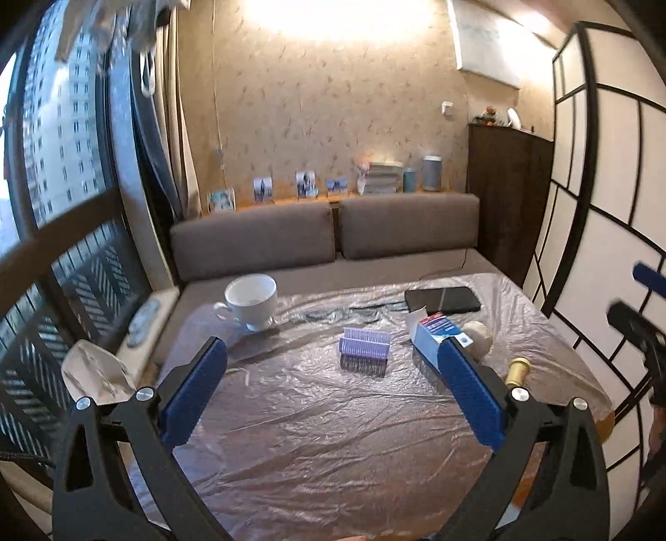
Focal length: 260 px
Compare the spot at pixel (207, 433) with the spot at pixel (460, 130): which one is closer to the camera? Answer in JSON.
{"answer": "spot at pixel (207, 433)"}
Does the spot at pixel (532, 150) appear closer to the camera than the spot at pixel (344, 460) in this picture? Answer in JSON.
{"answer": false}
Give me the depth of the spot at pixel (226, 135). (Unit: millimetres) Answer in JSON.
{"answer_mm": 1226}
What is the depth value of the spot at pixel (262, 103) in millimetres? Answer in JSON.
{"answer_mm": 1177}
